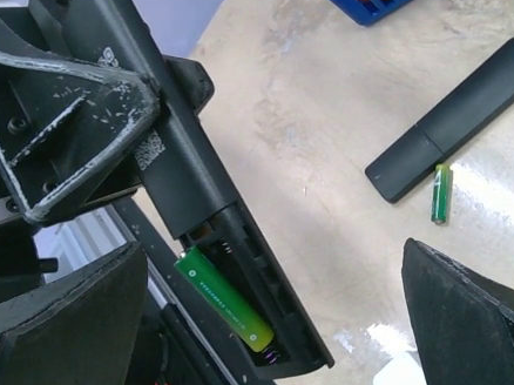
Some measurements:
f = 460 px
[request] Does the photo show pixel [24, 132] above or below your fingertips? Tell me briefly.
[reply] Pixel [24, 132] appears above the fingertips in the photo.
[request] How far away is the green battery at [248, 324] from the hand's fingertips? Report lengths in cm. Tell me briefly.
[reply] The gap from the gripper tips to the green battery at [248, 324] is around 2.7 cm.
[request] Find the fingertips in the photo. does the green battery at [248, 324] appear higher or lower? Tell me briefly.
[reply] The green battery at [248, 324] is lower in the photo.
